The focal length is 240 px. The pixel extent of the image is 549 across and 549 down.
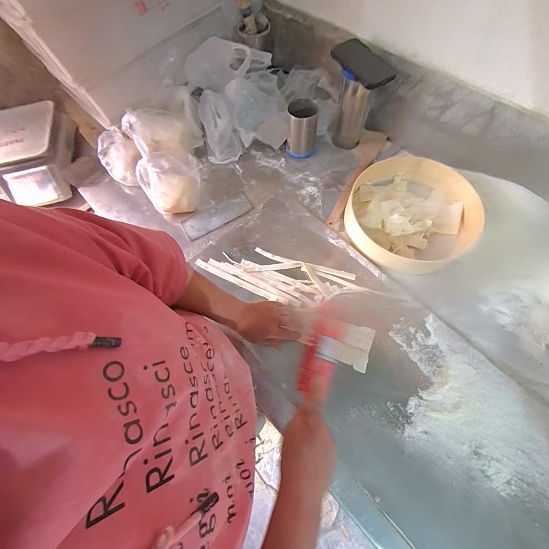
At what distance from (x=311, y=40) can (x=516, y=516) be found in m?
1.186

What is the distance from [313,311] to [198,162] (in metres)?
0.564

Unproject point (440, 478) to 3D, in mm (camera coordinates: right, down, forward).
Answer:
(294, 361, 419)

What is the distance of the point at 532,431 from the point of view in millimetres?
436

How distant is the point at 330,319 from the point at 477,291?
353mm

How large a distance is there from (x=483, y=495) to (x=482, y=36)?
0.859m

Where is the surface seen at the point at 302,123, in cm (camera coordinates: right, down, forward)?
(7.5, -40.9, 64.1)

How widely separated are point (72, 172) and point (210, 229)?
430 mm

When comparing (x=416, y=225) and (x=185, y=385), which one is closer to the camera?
(x=185, y=385)

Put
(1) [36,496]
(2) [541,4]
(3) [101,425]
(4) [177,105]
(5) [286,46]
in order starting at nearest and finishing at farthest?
(1) [36,496] < (3) [101,425] < (2) [541,4] < (4) [177,105] < (5) [286,46]

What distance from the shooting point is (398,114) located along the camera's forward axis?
2.207ft

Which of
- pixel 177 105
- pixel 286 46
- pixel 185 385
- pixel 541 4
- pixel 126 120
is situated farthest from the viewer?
pixel 286 46

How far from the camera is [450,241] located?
59.4cm

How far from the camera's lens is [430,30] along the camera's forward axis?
20.32 inches

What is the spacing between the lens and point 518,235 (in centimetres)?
55.6

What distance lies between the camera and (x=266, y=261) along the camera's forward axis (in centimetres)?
58.3

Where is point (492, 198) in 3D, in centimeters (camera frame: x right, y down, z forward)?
(54.0, -18.9, 58.7)

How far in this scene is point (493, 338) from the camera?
1.710 feet

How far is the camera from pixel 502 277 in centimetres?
55.1

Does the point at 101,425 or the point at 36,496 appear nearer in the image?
the point at 36,496

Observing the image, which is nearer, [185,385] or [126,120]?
[185,385]

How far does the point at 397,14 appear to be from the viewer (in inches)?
21.03

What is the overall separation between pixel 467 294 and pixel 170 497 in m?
0.654
